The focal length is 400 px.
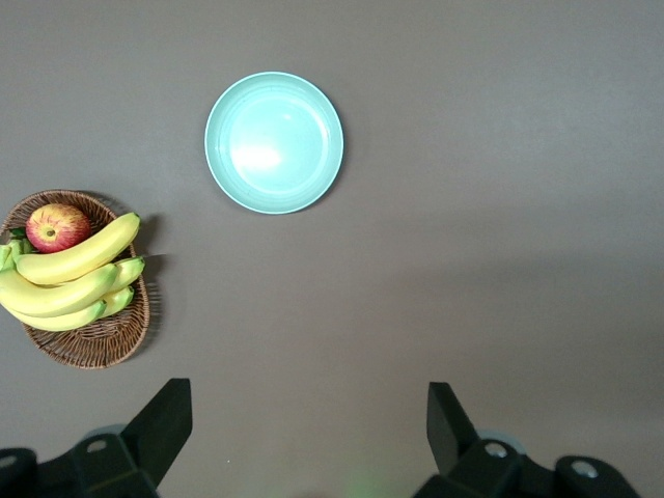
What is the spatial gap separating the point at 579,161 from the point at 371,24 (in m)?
0.370

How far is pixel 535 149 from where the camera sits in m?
0.601

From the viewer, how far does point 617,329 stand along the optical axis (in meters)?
0.649

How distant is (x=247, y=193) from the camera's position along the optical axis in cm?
59.7

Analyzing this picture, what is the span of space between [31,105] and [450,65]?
61.9cm

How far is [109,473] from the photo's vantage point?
0.095 meters

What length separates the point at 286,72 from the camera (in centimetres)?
58.1

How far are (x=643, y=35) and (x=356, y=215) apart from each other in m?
0.484

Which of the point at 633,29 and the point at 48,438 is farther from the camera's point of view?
the point at 48,438

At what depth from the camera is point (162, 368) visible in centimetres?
66.2

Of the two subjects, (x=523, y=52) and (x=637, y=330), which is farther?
(x=637, y=330)

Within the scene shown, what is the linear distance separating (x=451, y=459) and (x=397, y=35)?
0.591 metres

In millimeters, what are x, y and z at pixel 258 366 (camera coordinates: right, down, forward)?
(-126, 186, 660)

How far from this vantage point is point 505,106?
590 mm

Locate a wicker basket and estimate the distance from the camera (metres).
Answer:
[94, 342], 0.641 metres

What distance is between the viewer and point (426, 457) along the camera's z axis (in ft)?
2.256

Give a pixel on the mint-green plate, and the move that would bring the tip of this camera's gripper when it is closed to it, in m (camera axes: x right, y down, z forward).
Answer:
[275,141], offset (-0.078, -0.227, 0.428)

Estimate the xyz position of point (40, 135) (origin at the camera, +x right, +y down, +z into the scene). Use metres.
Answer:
(-0.441, -0.177, 0.597)
